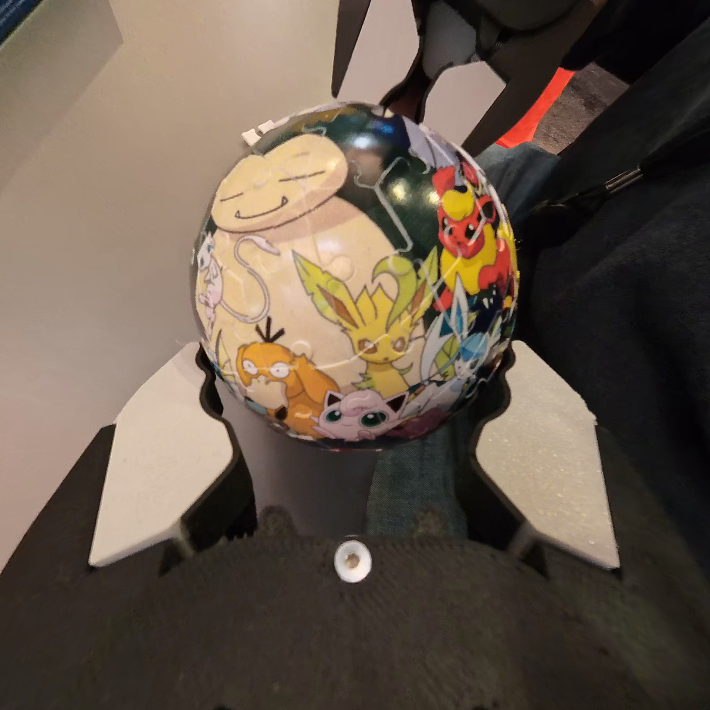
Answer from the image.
Operator: Say the depth of the glossy ball at (355, 276). (Unit: metres) Return JSON.
Robot: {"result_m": 0.070}
Operator: Please tell me the depth of the spot at (302, 83) as seen from the camera. (Unit: metres) Return JSON.
Robot: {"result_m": 0.226}
Operator: From the spot at (297, 551), how far is the glossy ball at (355, 276)? (Unit: metres) Return JSON.
Robot: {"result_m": 0.056}
Operator: The spot at (317, 85) vs the spot at (164, 448): is the first one nearer the camera? Return JSON.
Robot: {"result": false}
Operator: What distance separates the spot at (592, 257) from the camera? (Unit: metres) Return JSON.
Robot: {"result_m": 0.175}
Operator: Estimate depth: the spot at (148, 158). (Unit: metres) Return JSON.
Robot: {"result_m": 0.183}
